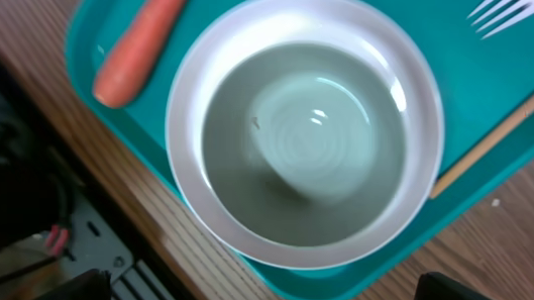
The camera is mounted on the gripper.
On the screen, to get to the large pale plate located at [190, 206], which vertical direction does the white bowl located at [307, 139] need to take? down
In image coordinates, must the large pale plate located at [190, 206] move up or down to reach the thin wooden stick located at [508, 119]? up
Compared to the large pale plate located at [190, 206], does the thin wooden stick located at [508, 119] lie to the left or the right in this wrist-camera image? right
To get the white bowl located at [307, 139] over to the thin wooden stick located at [508, 119], would it have to go right or left in the image? right
